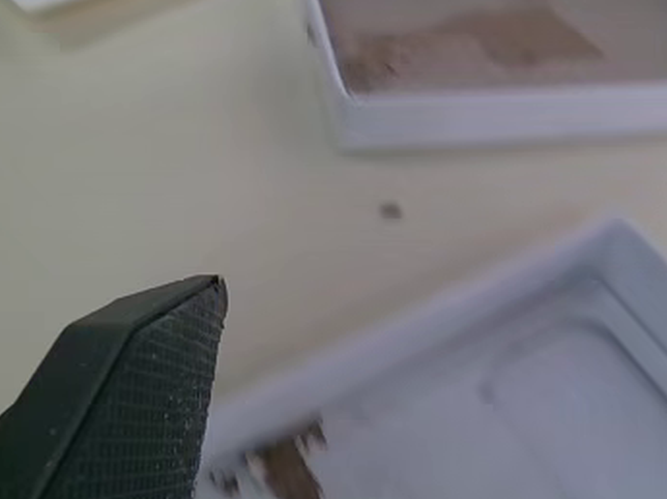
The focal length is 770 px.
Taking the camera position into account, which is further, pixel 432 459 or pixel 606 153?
pixel 606 153

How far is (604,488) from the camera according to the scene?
0.180 m

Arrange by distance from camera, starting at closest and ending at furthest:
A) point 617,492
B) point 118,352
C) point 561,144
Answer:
1. point 118,352
2. point 617,492
3. point 561,144

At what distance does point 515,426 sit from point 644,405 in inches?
1.46

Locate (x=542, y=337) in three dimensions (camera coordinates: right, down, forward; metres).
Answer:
(0.056, 0.024, 0.200)

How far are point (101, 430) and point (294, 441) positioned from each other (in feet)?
0.371

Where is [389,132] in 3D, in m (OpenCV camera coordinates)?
(0.017, -0.035, 0.231)

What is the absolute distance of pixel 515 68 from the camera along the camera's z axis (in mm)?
269

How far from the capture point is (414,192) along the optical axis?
23.0cm

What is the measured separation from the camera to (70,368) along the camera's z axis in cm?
7.3

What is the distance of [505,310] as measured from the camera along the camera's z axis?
20.3cm

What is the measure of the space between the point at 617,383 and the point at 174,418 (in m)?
0.143

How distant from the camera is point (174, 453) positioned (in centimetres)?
8.5

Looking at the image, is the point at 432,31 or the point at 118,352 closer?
the point at 118,352

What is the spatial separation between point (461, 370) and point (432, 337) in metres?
0.011

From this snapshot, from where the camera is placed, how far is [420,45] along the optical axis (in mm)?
270

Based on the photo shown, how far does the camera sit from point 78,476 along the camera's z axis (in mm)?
65

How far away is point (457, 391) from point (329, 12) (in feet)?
0.498

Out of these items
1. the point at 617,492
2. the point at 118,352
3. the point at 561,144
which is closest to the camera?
the point at 118,352

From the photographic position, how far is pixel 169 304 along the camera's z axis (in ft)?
0.293

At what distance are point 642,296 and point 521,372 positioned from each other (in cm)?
4.1

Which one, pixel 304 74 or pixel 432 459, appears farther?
pixel 304 74

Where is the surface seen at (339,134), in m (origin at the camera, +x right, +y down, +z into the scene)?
(0.002, -0.035, 0.231)
